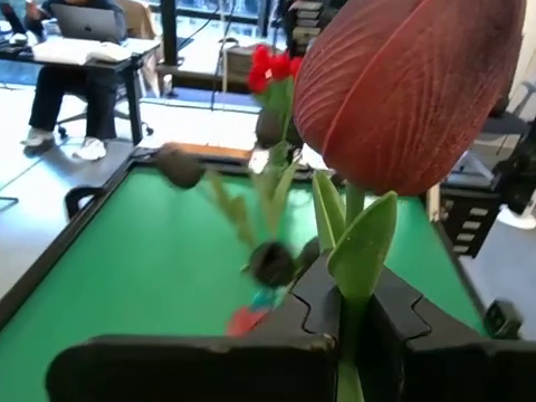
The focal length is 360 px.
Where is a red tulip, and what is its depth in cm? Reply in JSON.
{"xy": [410, 60], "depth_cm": 7.8}
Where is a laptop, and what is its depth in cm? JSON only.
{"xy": [85, 22], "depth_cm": 195.7}
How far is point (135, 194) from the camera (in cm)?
77.5
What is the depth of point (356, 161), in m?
0.09
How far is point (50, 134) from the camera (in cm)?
255.4
